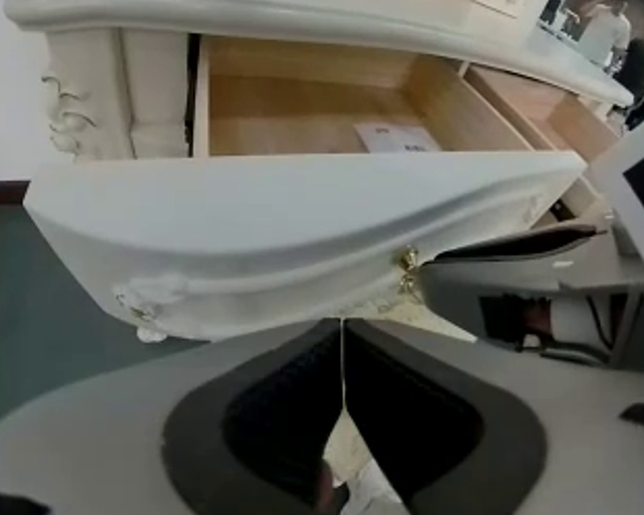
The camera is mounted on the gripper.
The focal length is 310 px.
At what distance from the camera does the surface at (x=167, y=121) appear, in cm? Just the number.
29.5
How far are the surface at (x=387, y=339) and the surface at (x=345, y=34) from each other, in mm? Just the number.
238
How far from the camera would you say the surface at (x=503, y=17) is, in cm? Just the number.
46.1
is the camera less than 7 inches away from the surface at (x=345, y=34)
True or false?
False.
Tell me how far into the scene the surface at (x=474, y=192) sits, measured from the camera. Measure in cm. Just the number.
16.7
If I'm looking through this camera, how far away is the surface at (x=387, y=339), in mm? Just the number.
98
